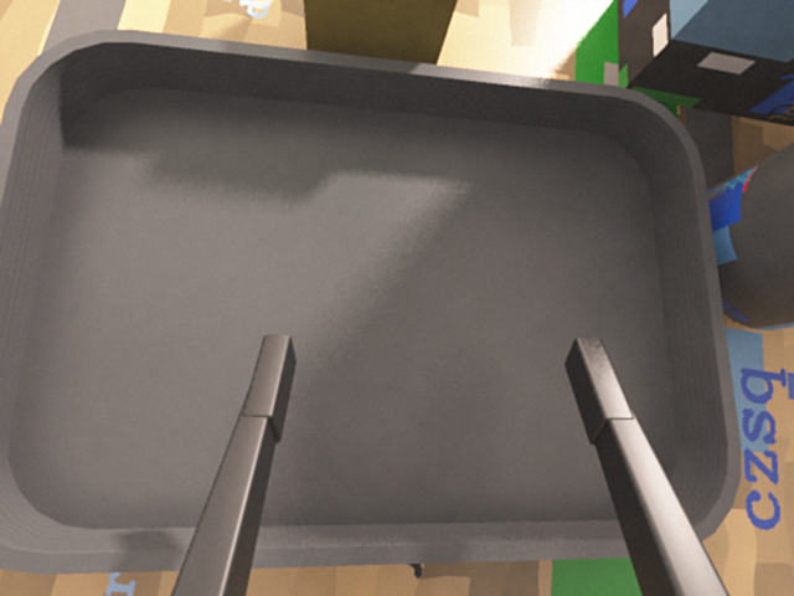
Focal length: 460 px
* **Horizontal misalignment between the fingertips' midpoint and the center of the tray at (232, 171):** 1.0 inches
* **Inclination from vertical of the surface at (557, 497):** 90°
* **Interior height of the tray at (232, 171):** 0.9 inches
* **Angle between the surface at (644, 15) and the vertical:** 0°
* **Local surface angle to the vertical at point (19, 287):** 0°
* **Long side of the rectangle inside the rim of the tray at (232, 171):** 9.0 inches
